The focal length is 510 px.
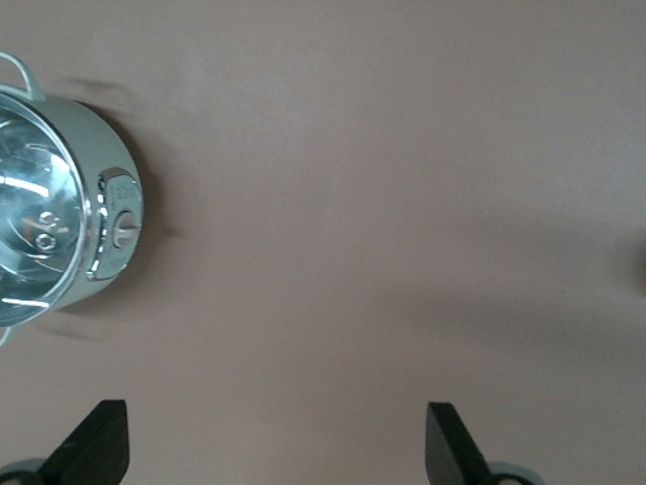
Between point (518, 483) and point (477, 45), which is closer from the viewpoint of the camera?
point (518, 483)

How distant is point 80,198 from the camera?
47.7 centimetres

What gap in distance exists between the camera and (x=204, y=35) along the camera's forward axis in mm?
575

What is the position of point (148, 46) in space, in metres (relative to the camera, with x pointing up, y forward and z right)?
(0.230, 0.583, -0.205)

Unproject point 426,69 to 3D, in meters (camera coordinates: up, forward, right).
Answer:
(0.190, 0.559, 0.114)

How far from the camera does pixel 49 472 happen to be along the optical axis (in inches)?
4.48

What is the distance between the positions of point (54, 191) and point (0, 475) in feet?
1.687

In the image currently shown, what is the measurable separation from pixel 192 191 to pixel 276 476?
37.9 centimetres

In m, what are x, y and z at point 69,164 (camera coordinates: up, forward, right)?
(0.075, 0.473, -0.241)

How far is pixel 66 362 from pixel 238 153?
0.362 metres

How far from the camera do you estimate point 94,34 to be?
0.586 m

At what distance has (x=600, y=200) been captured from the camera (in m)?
0.565

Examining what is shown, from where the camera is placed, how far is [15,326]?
1.649 ft

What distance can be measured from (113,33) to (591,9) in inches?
20.96

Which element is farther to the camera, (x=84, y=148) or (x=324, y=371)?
(x=324, y=371)

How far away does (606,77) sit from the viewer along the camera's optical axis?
0.544 meters

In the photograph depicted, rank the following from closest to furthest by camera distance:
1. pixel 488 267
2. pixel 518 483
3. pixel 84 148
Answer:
pixel 518 483, pixel 84 148, pixel 488 267

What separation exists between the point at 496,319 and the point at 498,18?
0.334 meters

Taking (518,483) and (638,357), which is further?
(638,357)

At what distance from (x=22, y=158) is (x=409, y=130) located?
43.4cm

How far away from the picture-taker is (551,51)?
0.545m

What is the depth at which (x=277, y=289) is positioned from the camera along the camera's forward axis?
0.614 meters

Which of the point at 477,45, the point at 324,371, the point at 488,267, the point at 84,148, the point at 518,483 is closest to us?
the point at 518,483
